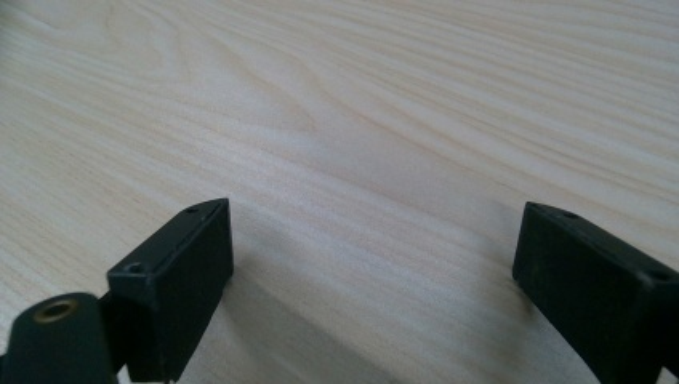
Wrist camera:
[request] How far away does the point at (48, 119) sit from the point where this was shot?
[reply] 130 millimeters
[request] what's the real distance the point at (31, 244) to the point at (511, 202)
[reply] 152 millimeters
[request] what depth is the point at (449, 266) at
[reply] 104 millimeters
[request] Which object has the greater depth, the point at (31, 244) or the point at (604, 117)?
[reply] the point at (604, 117)
